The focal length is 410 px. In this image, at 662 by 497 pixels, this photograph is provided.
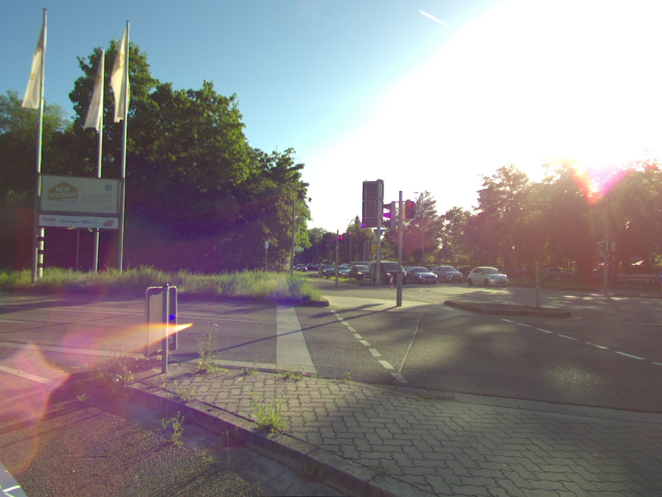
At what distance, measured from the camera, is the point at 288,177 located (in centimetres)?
5018

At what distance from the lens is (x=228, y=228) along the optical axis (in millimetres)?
37995

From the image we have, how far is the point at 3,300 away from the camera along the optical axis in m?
12.9

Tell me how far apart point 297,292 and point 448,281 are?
27799 mm

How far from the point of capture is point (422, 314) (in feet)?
37.0

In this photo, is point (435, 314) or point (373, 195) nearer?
point (435, 314)

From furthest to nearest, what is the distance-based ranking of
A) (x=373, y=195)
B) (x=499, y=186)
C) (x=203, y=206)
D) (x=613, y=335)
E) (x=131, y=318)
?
(x=499, y=186) → (x=203, y=206) → (x=373, y=195) → (x=131, y=318) → (x=613, y=335)

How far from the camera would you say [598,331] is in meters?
8.76

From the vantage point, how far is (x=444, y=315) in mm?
11013

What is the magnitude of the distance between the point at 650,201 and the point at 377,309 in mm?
44130

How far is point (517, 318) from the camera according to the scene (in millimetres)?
10861

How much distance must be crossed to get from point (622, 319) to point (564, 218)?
38.5 m

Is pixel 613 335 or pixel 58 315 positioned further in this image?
pixel 58 315

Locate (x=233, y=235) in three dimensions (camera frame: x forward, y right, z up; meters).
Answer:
(36.82, -8.87, 1.19)

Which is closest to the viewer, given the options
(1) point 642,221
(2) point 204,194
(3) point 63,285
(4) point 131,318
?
(4) point 131,318

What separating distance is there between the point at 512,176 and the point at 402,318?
251 feet

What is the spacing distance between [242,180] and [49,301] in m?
24.3

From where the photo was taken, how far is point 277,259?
42.3 meters

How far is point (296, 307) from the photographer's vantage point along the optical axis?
40.2 feet

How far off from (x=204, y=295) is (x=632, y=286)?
42.4 metres

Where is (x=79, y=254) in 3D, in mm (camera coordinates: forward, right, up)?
(37913, -23987, -529)

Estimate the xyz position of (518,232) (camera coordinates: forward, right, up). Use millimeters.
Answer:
(74487, 32588, 2748)

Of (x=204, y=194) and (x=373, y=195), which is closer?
(x=373, y=195)
